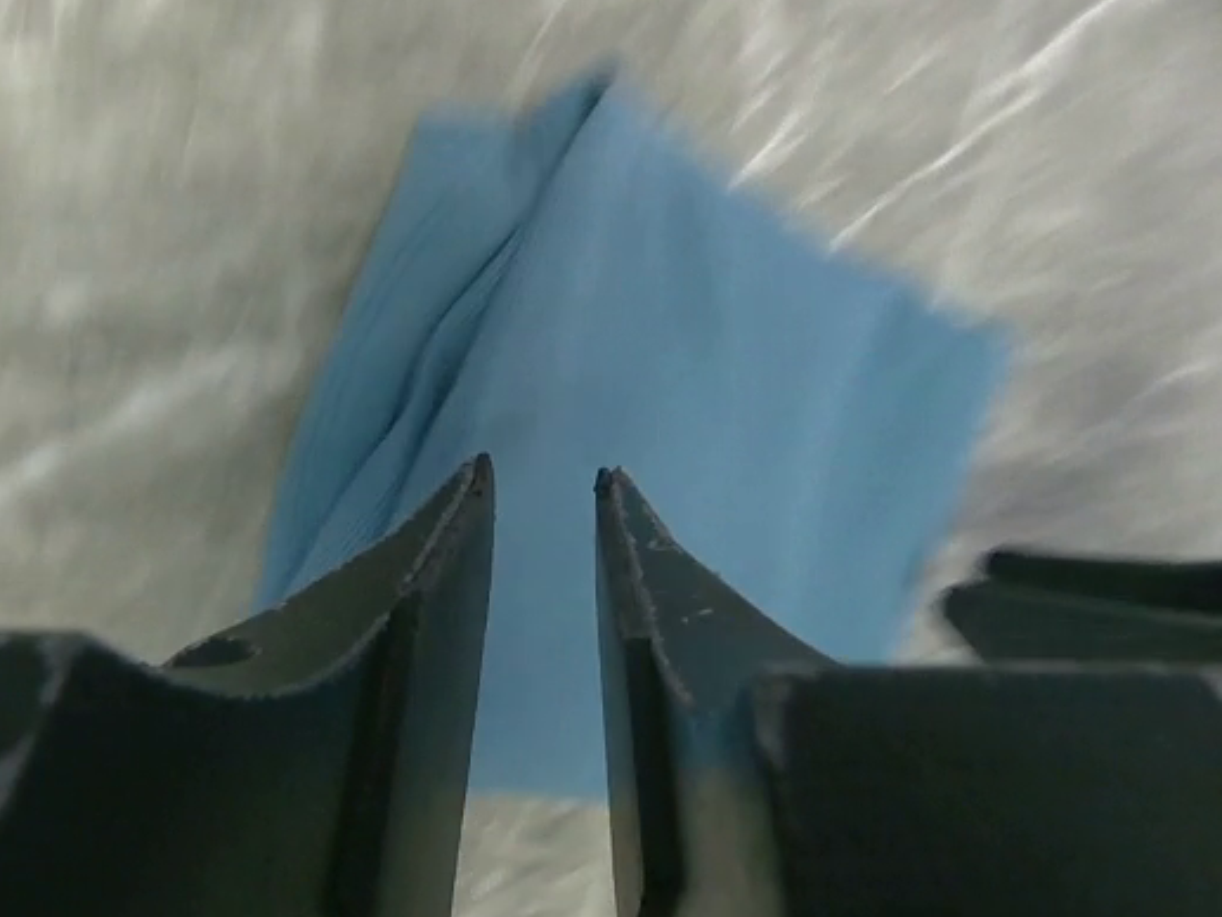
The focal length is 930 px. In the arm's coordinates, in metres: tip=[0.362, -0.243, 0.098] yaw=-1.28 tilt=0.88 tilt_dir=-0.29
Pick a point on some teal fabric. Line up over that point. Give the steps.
Teal fabric: pixel (575, 306)
Spot straight below the gripper: (358, 395)
Gap right in the picture ≈ 0.060 m
Gap up in the picture ≈ 0.019 m
Picture right, in the arm's axes = (cos(yaw), sin(yaw)) = (cos(-1.28), sin(-1.28)) = (0.287, -0.958)
Picture up, in the arm's axes = (-sin(yaw), cos(yaw)) = (0.958, 0.287)
Move = gap right * picture right + gap up * picture up = 0.060 * (0.287, -0.958) + 0.019 * (0.958, 0.287) = (0.035, -0.052) m
Target = tip + move = (0.362, -0.243) + (0.035, -0.052) = (0.397, -0.295) m
Distance to move = sqrt(0.035^2 + (-0.052)^2) = 0.063 m
Lined up already (within 0.02 m)? 0.063 >= 0.02, so no
